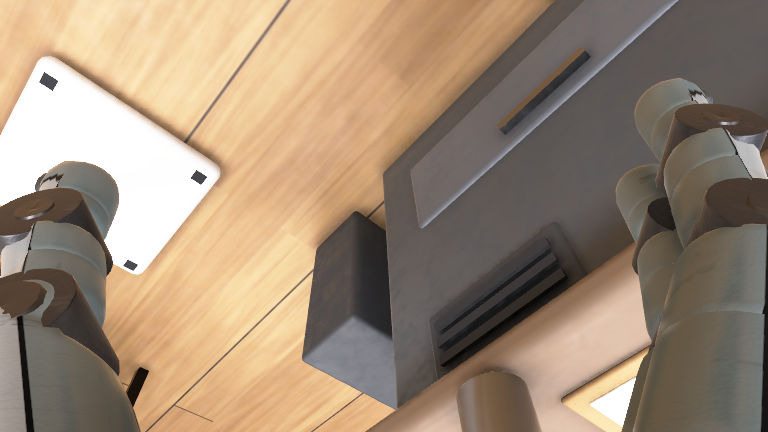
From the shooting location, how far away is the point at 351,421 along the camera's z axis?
184.3cm

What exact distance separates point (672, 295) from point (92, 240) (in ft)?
0.347

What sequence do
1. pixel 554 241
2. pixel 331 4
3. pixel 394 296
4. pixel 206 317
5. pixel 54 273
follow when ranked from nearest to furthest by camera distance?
pixel 54 273 < pixel 554 241 < pixel 394 296 < pixel 331 4 < pixel 206 317

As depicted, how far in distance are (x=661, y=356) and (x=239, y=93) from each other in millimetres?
1171

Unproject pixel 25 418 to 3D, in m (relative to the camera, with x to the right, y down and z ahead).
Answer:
(-0.043, 0.024, 0.059)

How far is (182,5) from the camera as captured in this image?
102.1 centimetres

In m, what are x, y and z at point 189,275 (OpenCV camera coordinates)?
(-0.565, 0.173, 1.424)

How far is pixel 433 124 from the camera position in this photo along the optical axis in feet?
3.813

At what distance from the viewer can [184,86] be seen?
1115mm

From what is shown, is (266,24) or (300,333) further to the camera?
(300,333)

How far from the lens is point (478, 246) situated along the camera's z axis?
0.747m

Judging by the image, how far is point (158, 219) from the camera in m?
1.254

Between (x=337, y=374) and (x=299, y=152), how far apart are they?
535mm

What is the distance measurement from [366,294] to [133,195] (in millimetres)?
638

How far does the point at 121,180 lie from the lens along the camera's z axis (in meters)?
1.188

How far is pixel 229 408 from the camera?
177.5cm

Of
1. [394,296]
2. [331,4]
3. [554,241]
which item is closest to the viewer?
[554,241]

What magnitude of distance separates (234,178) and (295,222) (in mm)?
198

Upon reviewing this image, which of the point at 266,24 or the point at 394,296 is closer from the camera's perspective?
the point at 394,296

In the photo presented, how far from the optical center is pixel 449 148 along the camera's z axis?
100.4cm

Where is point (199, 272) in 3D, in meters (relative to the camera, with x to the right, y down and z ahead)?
(-0.534, 0.163, 1.419)

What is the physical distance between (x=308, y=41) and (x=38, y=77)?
0.578 m

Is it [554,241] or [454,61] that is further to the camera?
[454,61]
